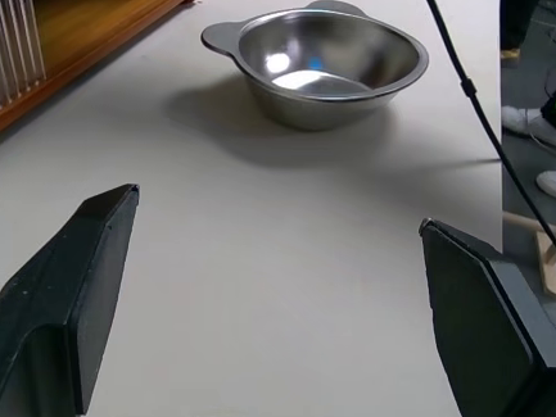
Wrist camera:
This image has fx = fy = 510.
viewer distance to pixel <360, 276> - 24.9 cm
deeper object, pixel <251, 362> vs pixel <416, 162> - Pixel <416, 162>
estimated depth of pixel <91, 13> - 36.9 cm
